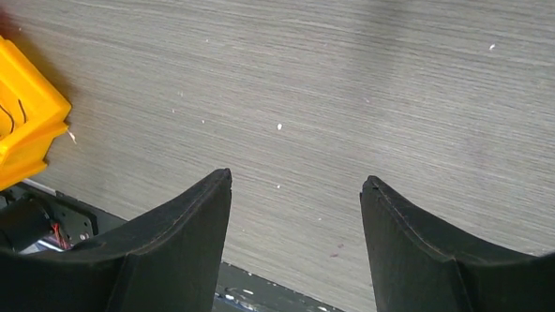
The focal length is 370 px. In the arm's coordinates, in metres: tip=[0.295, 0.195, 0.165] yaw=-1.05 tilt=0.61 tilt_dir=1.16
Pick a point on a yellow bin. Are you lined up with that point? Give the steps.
Yellow bin: pixel (34, 111)
Where the gripper would land, going straight down: (373, 89)
Offset right in the picture ≈ -0.332 m
Offset up in the picture ≈ -0.047 m
Picture right, in the arm's axes = (cos(yaw), sin(yaw)) = (cos(-1.05), sin(-1.05)) = (0.498, -0.867)
Picture up, in the arm's axes = (-sin(yaw), cos(yaw)) = (0.867, 0.498)
Move = offset right × picture right + offset up × picture up = -0.332 × (0.498, -0.867) + (-0.047) × (0.867, 0.498) = (-0.206, 0.264) m
New position = tip + move = (0.295, 0.195) + (-0.206, 0.264) = (0.089, 0.459) m
Length of the move = √((-0.206)² + 0.264²) = 0.335 m
Lined up (within 0.02 m)? 0.335 ≥ 0.02, so no
